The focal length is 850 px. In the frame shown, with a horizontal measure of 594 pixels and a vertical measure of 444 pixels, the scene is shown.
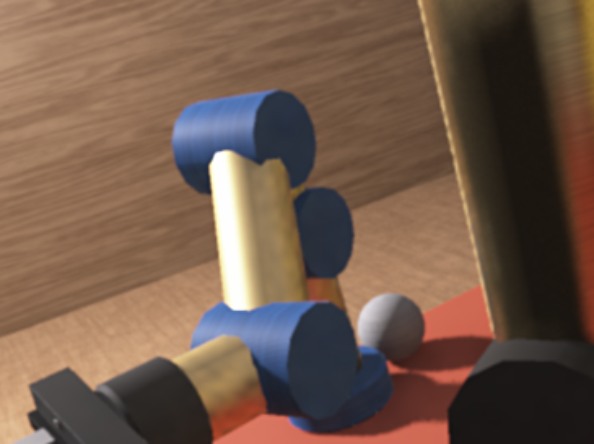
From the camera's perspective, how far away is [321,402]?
1.833ft

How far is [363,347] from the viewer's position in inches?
31.80

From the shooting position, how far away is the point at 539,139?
29.1cm

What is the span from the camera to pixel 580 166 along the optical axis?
29.3 cm

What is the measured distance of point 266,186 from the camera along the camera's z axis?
644 millimetres

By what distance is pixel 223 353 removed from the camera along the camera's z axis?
551 mm

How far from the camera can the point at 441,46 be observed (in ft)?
0.99
